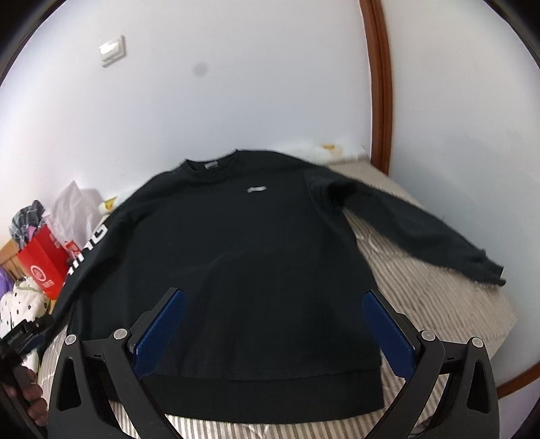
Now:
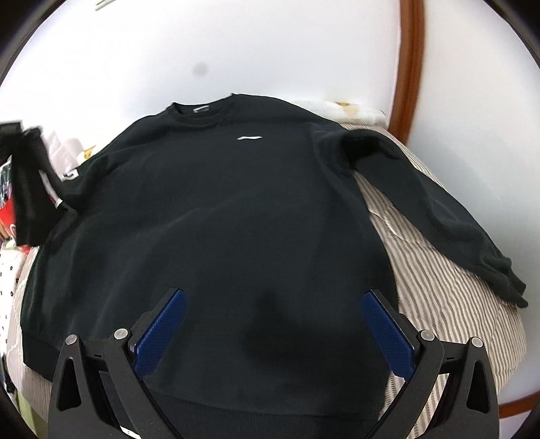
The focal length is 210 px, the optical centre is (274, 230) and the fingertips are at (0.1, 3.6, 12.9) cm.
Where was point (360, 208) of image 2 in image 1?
[349, 237]
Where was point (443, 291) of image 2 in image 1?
[419, 285]
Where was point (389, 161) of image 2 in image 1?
[367, 198]
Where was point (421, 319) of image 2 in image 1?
[402, 306]
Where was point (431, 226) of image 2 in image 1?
[404, 239]
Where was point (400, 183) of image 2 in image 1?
[378, 212]
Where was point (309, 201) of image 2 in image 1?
[310, 237]
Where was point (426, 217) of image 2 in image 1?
[398, 234]
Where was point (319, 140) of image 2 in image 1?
[312, 187]
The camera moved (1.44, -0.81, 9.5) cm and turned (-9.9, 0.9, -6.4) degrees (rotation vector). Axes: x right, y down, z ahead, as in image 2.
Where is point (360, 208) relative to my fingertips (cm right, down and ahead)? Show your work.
Same point in image 1: (349, 237)
Lens distortion: too large to triangulate
Depth ≈ 22.7 cm
Right of the camera ≈ 9.9 cm
Down from the camera ≈ -2.5 cm
Offset = (right, down, depth) − fingertips = (9.9, -2.5, 22.7) − (0.1, 3.6, 12.9) = (9.8, -6.1, 9.8) cm
Would the fingertips close on that exact spot? no
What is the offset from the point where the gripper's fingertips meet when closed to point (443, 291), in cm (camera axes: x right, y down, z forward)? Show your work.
Same point in image 1: (419, 285)
Lens distortion: too large to triangulate
Depth ≈ 17.5 cm
Right of the camera ≈ 19.4 cm
Down from the camera ≈ 7.0 cm
Offset = (right, down, depth) − fingertips = (19.4, 7.0, 17.5) − (0.1, 3.6, 12.9) = (19.3, 3.4, 4.6) cm
Would the fingertips close on that exact spot? no
